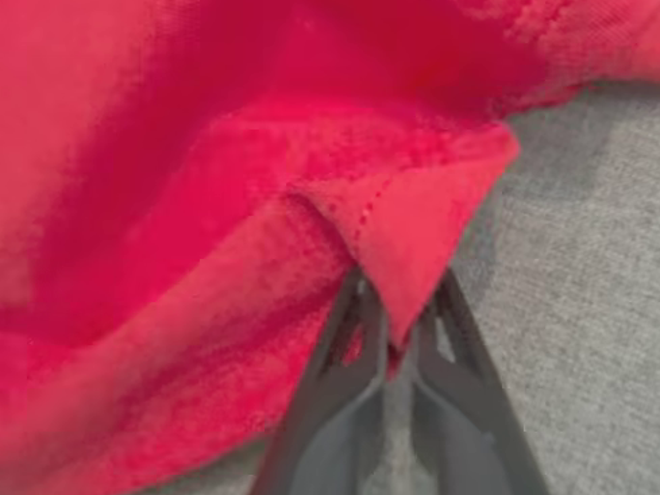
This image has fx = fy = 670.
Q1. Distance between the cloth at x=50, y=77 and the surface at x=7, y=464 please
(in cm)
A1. Approx. 6.1 cm

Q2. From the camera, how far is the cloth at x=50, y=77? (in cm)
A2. Approx. 10.5 cm

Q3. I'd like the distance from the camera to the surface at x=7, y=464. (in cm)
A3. Approx. 10.8 cm

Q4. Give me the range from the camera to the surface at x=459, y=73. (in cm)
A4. Approx. 11.9 cm

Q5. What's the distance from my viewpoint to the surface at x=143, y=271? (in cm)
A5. Approx. 11.8 cm

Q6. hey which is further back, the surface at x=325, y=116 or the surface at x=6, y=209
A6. The surface at x=325, y=116

